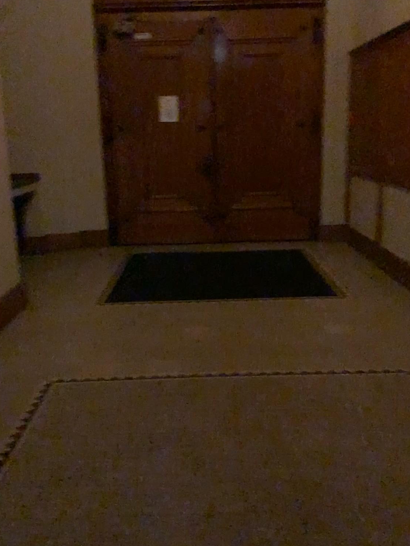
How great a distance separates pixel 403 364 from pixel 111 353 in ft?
5.98

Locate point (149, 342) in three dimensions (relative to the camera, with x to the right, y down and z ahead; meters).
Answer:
(-0.38, 0.47, 4.01)

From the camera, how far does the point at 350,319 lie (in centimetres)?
433

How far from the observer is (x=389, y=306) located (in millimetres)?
4622

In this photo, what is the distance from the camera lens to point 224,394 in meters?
3.20

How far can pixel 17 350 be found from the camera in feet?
12.8

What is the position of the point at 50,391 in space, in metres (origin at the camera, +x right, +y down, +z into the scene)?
(-0.86, 0.66, 3.28)

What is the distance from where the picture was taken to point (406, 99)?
4.66 metres

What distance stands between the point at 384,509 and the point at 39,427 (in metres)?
1.63

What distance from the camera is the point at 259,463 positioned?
255 centimetres

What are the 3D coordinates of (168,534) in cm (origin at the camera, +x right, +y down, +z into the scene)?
(-13, 93, 212)

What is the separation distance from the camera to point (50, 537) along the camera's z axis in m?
2.12

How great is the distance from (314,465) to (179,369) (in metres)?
1.23

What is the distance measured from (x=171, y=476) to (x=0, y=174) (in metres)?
3.28

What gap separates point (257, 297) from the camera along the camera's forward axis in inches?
194

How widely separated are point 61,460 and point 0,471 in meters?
0.25

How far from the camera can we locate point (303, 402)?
10.1 ft
